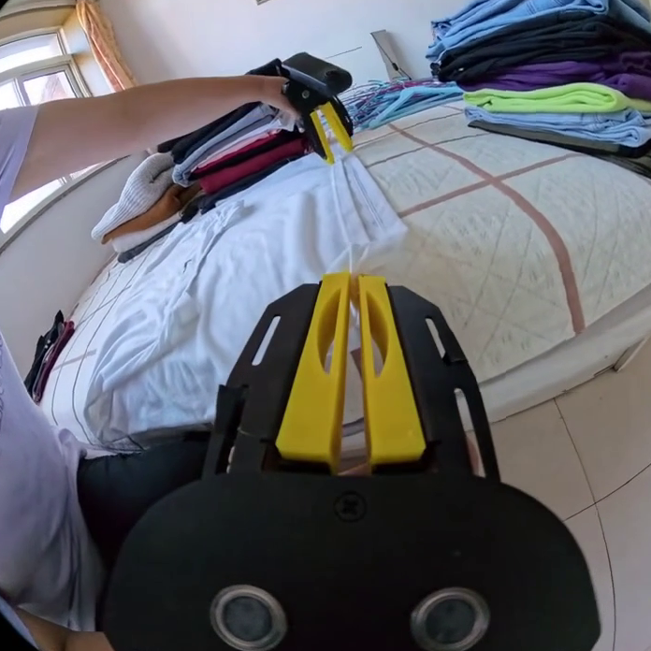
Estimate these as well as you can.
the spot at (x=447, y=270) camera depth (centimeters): 20.1
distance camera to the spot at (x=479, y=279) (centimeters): 18.9
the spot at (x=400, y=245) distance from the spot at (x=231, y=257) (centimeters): 24.3
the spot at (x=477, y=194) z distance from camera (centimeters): 22.8
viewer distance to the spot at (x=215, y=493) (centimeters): 5.0
